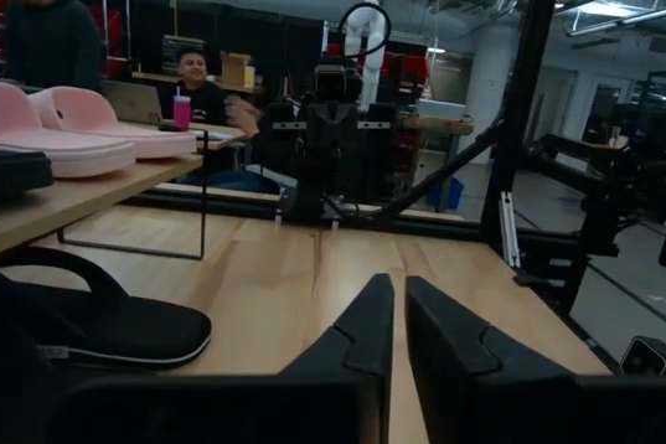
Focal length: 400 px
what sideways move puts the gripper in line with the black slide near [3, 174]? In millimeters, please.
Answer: left by 243
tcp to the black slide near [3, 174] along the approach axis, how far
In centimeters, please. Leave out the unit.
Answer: 15.6
